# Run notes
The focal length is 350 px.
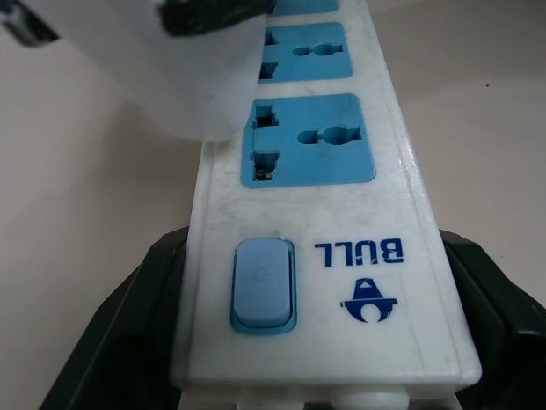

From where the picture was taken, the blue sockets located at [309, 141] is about 9 centimeters away.
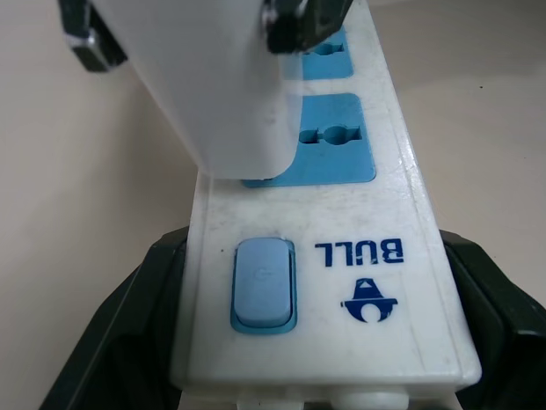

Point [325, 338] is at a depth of 6 centimeters.
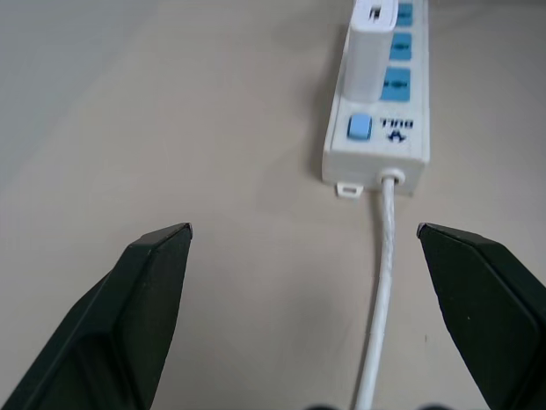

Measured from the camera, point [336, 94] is 22 centimeters away.
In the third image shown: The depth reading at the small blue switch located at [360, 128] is 19 centimeters.
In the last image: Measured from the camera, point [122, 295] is 6 centimeters away.
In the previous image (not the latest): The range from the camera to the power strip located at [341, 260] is 7 centimeters.
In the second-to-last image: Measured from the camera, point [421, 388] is 6 centimeters away.
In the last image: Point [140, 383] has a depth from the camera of 7 centimeters.
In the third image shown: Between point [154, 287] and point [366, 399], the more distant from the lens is point [366, 399].
